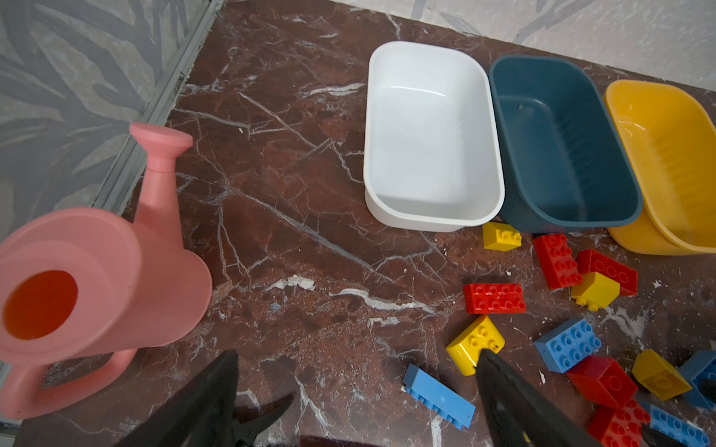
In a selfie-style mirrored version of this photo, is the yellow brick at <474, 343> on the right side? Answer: no
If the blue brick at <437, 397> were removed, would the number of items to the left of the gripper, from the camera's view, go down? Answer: no
